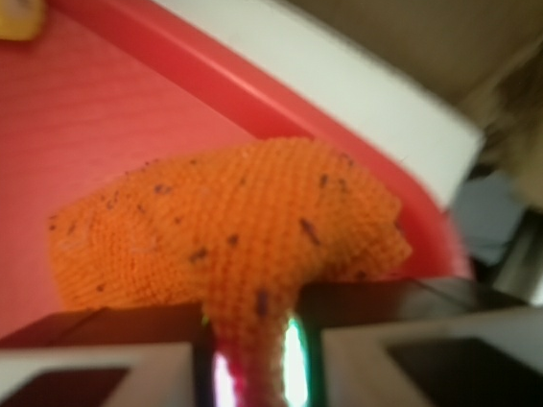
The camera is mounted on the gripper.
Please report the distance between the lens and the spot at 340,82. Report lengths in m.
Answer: 0.141 meters.
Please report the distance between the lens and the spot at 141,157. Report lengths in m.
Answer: 0.119 meters.
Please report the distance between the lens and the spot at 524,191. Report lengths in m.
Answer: 0.127 meters.
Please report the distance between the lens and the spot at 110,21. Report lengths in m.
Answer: 0.117 meters.
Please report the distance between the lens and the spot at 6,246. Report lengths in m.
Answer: 0.108 meters.
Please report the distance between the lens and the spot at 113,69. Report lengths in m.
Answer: 0.124 meters.
